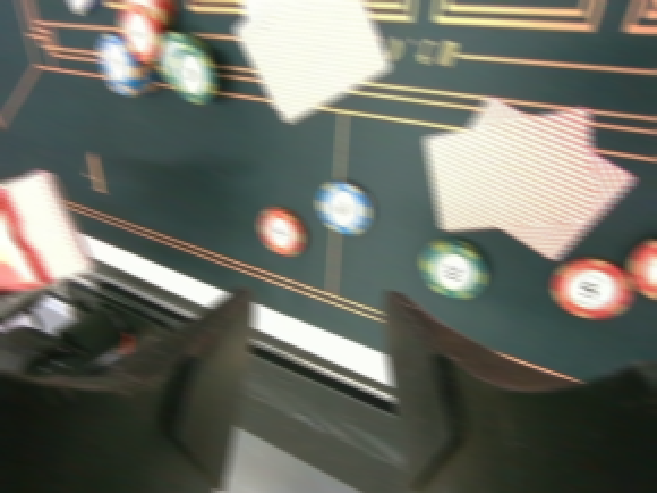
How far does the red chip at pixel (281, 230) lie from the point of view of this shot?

33.1 centimeters from the camera.

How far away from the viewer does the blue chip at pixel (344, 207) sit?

Maybe 29.4 centimeters.

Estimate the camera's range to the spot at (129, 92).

Roughly 33.1 centimeters from the viewpoint.

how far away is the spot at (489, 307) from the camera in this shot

The camera is 27.9 centimeters from the spot at (489, 307).

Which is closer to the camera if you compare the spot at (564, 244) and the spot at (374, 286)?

That's the spot at (564, 244).

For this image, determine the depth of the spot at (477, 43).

Close to 21.8 centimeters.

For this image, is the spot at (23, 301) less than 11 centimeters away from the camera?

nope

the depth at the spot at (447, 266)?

The camera is 27.1 centimeters from the spot at (447, 266).

